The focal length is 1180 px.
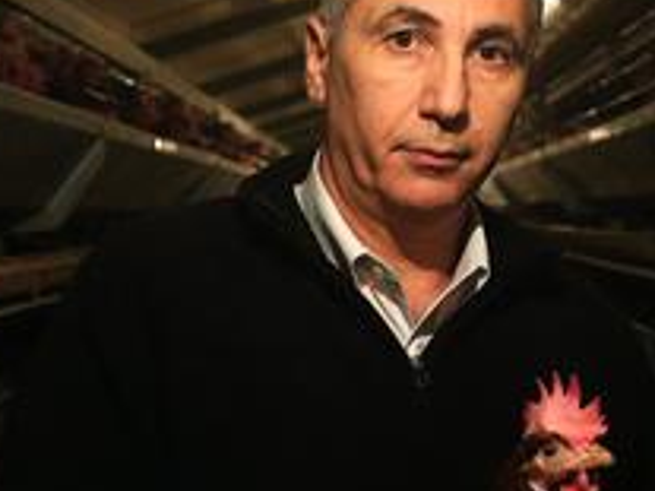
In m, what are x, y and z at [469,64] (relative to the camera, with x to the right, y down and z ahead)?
(0.14, -0.18, 1.21)

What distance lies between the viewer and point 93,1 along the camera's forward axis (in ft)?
17.2

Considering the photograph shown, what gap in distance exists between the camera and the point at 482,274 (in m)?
1.31

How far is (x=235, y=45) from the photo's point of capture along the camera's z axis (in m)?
7.73

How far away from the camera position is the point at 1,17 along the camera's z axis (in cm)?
337

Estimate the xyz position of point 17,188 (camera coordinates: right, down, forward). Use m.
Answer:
(-0.83, -0.15, 3.11)

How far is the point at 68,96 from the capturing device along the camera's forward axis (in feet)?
12.3

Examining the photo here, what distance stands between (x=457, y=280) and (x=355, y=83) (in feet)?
0.79

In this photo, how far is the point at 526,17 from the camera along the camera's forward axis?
126 centimetres

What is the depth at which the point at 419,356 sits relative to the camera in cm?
124

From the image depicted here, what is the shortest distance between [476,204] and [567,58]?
5393 millimetres

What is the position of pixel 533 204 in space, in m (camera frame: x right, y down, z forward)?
(1.58, -0.31, 9.42)

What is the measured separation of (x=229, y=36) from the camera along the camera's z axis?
715cm

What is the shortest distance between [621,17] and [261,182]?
404 cm

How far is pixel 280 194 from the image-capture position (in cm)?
130
